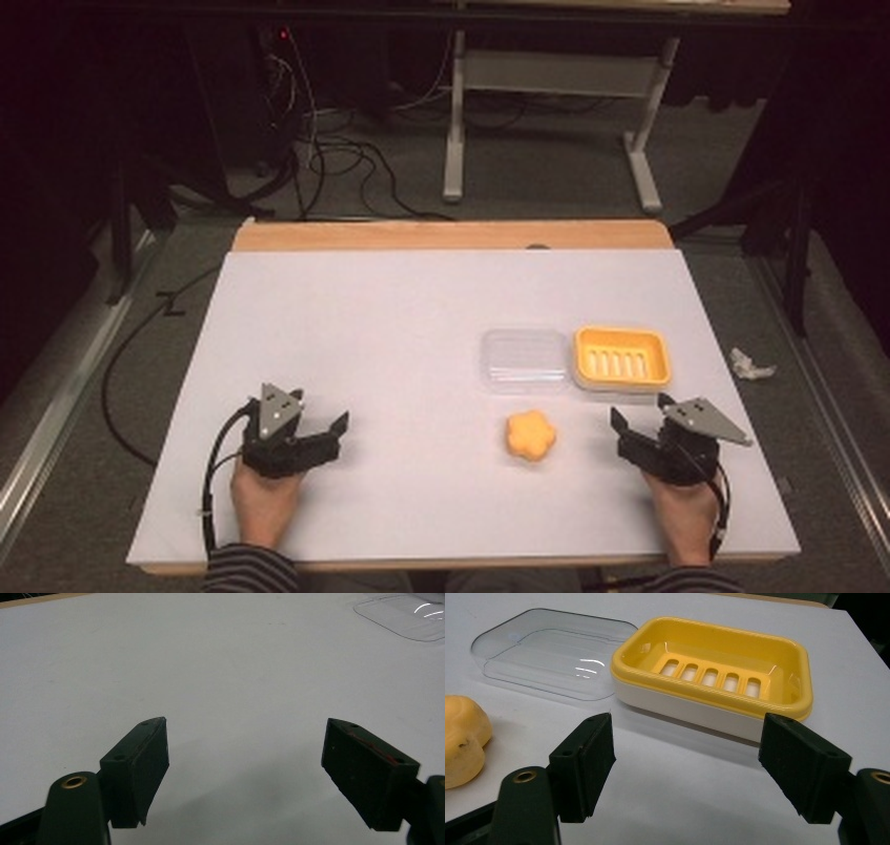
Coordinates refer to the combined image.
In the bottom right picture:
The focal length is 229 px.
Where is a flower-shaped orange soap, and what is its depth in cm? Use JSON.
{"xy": [460, 740], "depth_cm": 11.3}
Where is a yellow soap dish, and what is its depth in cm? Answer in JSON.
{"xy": [718, 672], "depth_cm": 19.2}
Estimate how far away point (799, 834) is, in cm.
11.4
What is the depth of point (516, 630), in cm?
25.1
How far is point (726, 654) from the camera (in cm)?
19.6
